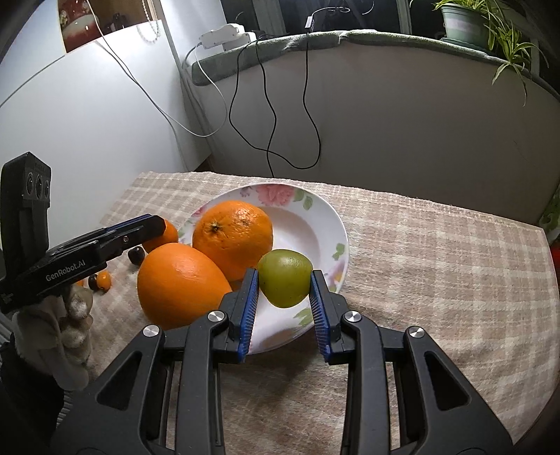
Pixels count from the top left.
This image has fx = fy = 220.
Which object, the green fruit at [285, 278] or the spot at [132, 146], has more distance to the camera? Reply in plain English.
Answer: Between the green fruit at [285, 278] and the spot at [132, 146], the one lying at greater depth is the spot at [132, 146].
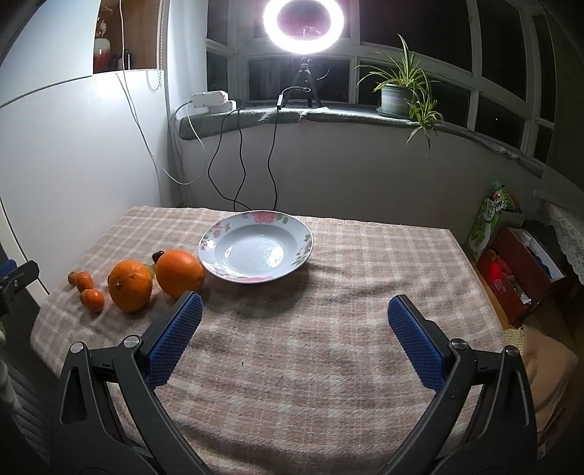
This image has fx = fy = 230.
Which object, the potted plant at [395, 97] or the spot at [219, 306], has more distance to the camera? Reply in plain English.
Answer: Between the potted plant at [395, 97] and the spot at [219, 306], the one lying at greater depth is the potted plant at [395, 97].
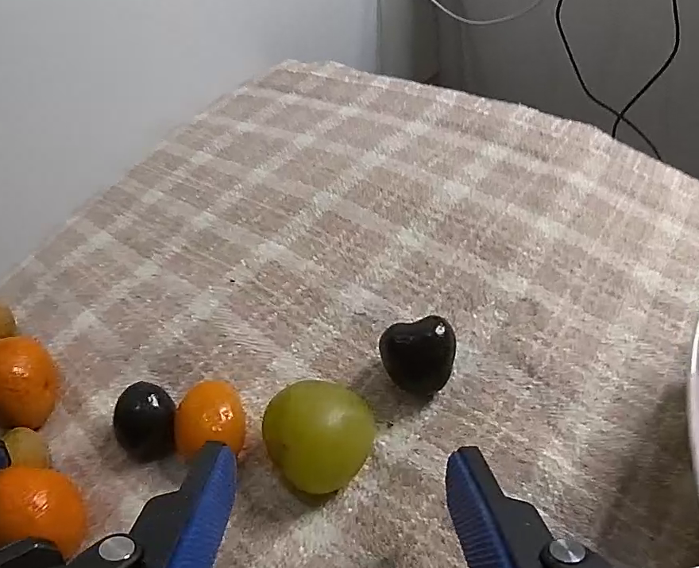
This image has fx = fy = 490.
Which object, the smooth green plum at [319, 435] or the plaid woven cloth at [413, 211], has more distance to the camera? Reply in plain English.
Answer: Between the smooth green plum at [319, 435] and the plaid woven cloth at [413, 211], the one lying at greater depth is the plaid woven cloth.
